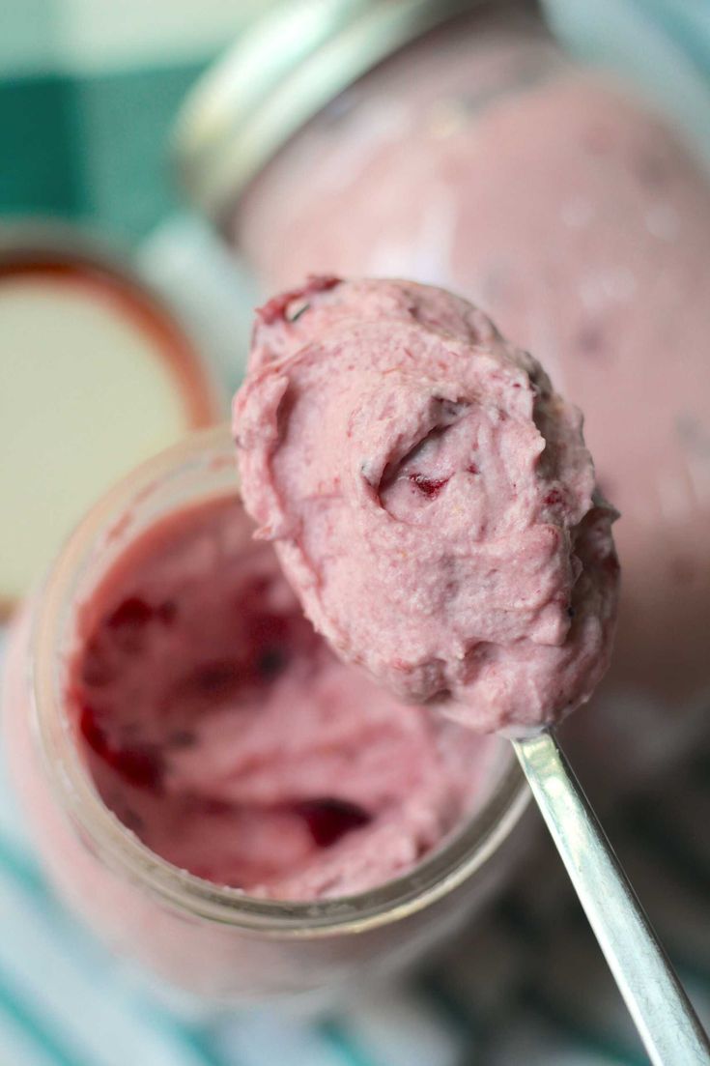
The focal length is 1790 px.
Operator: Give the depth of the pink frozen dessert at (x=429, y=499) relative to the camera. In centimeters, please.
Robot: 20.5 centimeters
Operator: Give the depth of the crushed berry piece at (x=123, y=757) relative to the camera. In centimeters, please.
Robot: 25.5 centimeters
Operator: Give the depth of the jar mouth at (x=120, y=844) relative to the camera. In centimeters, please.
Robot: 23.6 centimeters
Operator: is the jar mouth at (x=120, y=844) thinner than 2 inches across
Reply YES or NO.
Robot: NO
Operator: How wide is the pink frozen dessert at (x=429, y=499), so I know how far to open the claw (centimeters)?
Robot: 3.9 centimeters
